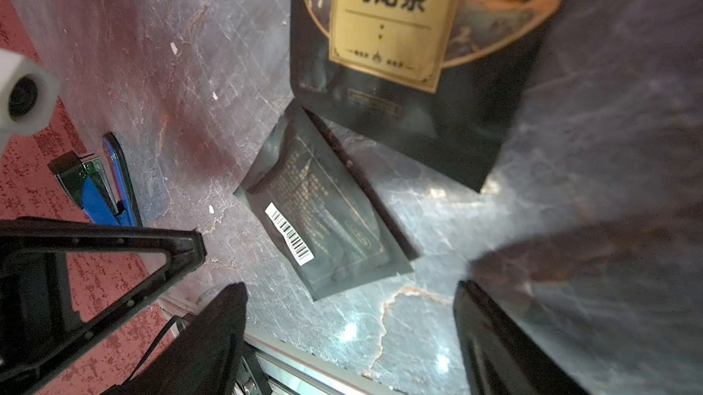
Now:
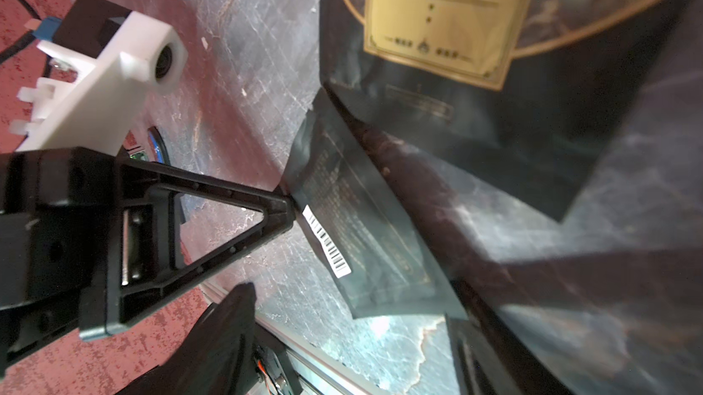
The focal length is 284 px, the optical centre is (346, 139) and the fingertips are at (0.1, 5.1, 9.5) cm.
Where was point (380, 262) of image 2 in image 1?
[342, 243]
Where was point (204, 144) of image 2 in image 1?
[169, 148]
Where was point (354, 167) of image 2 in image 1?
[324, 163]
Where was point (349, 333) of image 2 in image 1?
[318, 321]
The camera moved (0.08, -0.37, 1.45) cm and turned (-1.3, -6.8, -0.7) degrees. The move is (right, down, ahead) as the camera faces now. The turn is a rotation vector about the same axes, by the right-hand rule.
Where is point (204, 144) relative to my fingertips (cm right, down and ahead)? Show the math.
In image 1: (169, 148)
Lens distortion: small
Without the rotation = (169, 148) rotated by (1.3, 6.8, 0.7) degrees = (213, 139)
Parallax in x = 213 - 204 = 9 px, too small to triangulate
Estimated depth: about 23.7 cm
Right of the camera = (x - centre x) * depth / focal length = (204 - 346) * 23.7 / 284 = -11.8 cm
Down from the camera = (y - centre y) * depth / focal length = (144 - 139) * 23.7 / 284 = 0.4 cm
From the fingertips = (right, down, depth) - fingertips = (-11.8, 0.4, 23.7) - (0.1, 5.1, 9.5) = (-11.9, -4.7, 14.2) cm
Would the fingertips close on that exact spot? no
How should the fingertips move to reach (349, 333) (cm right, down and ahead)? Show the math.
In image 1: (318, 321)
Lens distortion: small
Without the rotation = (318, 321) rotated by (1.3, 6.8, 0.7) degrees = (350, 311)
Parallax in y = 311 - 333 = -22 px
Pixels from centre = 311 - 139 = 172 px
Depth = (focal length * move down - pixels from centre * move ahead) / parallax = (284 * (-0.37) - 172 * 1.45) / (-22) = (-105.08 - 249.4) / (-22) = -354.48 / (-22) = 16.1 cm
Right of the camera: about 0.2 cm
Down from the camera: about 10.3 cm
From the fingertips = (right, down, depth) - fingertips = (0.2, 10.3, 16.1) - (0.1, 5.1, 9.5) = (0.1, 5.2, 6.6) cm
Would the fingertips close on that exact spot? no
